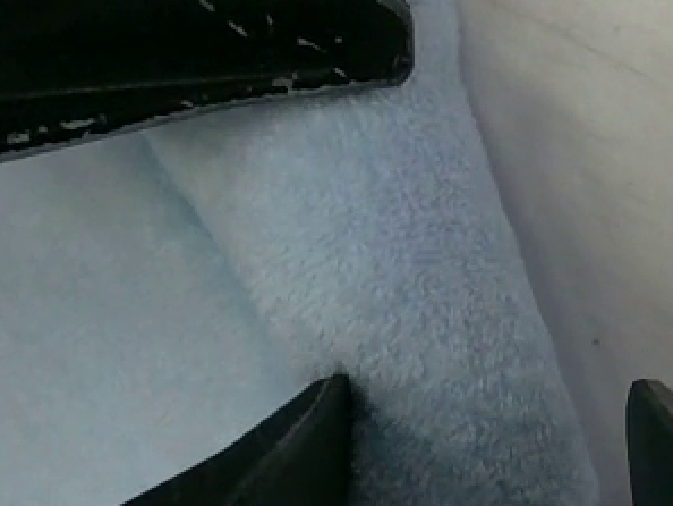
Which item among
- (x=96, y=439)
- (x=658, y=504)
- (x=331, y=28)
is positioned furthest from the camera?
(x=96, y=439)

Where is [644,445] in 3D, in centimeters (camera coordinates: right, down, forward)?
(4.5, 2.8, 12.4)

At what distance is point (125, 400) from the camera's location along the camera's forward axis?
0.231m

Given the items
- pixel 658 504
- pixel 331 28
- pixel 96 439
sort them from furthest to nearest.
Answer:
1. pixel 96 439
2. pixel 331 28
3. pixel 658 504

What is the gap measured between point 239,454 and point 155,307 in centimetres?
11.8

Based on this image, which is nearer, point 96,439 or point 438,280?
point 438,280

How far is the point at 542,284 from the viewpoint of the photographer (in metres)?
0.173

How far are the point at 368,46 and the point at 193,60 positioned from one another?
2.6 centimetres

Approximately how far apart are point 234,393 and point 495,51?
9.7 centimetres

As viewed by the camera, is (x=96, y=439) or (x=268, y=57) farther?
(x=96, y=439)

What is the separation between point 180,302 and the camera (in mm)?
216

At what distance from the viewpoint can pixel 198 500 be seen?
0.309 feet

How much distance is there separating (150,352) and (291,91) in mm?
104

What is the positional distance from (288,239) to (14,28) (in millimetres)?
51

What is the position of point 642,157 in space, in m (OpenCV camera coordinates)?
(0.057, -0.018, 0.161)

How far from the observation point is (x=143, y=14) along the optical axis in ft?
0.429

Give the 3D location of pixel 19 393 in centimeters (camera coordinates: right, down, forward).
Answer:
(-8.2, 3.7, 25.1)

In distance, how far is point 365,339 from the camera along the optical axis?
151mm

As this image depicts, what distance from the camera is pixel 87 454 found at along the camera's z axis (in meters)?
0.240

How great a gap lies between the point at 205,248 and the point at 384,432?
0.074 metres

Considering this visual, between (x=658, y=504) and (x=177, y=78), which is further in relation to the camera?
(x=177, y=78)

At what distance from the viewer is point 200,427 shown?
0.218m

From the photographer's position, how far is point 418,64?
15.8 centimetres
